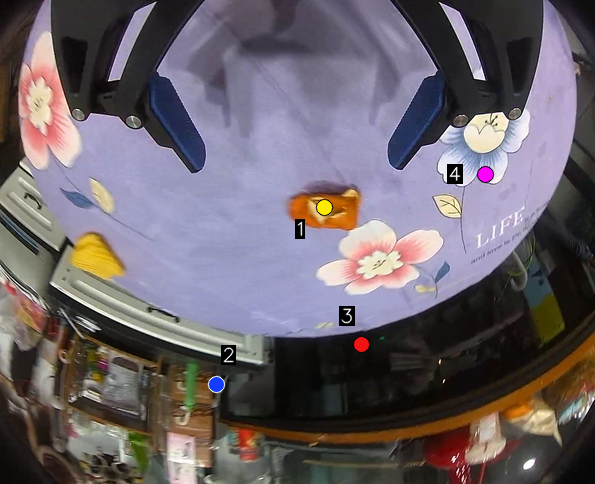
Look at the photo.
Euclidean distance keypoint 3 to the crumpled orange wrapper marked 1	145.0 cm
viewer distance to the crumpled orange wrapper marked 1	18.2 cm
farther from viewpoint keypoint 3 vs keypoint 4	keypoint 3
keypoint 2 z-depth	79.8 cm
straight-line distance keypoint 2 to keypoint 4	110.6 cm
